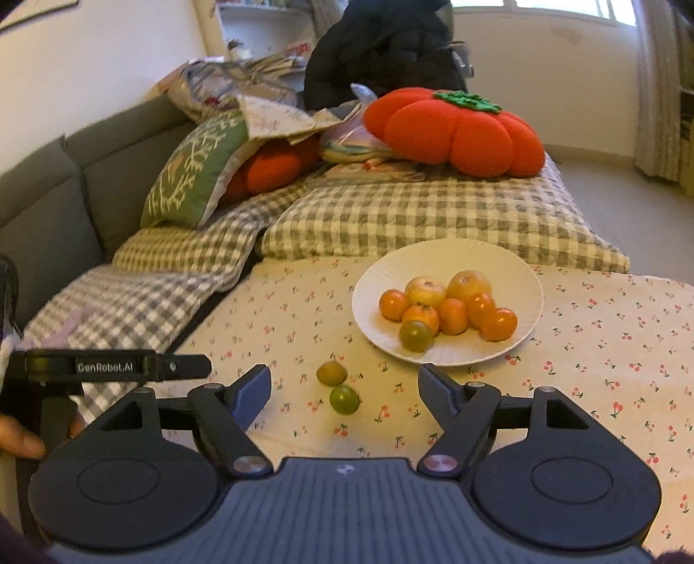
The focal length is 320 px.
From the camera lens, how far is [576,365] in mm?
268

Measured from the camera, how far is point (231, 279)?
0.524 meters

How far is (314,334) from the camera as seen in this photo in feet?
1.308

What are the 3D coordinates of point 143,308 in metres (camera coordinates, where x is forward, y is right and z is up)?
(0.437, -0.315, -0.020)

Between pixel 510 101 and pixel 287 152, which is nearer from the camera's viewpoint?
pixel 287 152

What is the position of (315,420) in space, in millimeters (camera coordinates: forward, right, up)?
(300, -28, -122)

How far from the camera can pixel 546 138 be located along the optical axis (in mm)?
1736

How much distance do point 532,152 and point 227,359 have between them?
600mm

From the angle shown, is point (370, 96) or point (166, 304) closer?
point (166, 304)

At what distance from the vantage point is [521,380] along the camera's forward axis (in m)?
0.277

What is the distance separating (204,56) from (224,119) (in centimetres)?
106.7

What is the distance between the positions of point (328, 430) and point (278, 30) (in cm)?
232.3

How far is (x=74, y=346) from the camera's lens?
0.376m

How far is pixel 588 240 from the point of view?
358 millimetres

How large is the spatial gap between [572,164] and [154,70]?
8.189 ft

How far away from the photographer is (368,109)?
1.864 ft

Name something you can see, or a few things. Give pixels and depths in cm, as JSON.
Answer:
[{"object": "white plate", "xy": [377, 282], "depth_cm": 39.2}]

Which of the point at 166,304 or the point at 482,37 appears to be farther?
the point at 482,37
